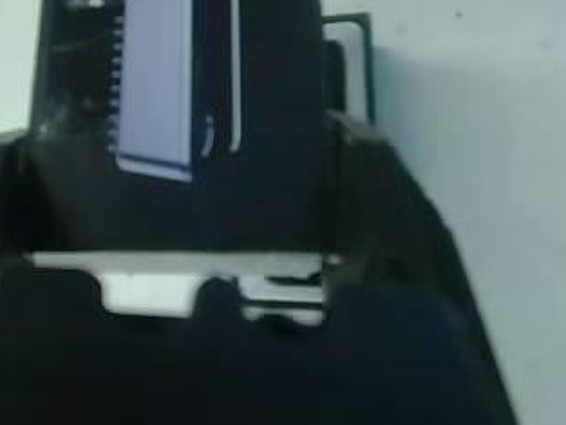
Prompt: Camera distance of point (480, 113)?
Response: 21.6 cm.

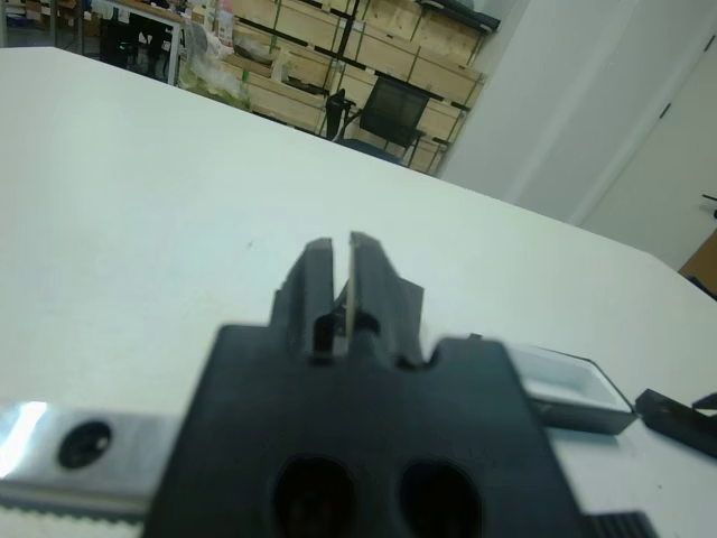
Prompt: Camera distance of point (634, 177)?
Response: 289.9 cm.

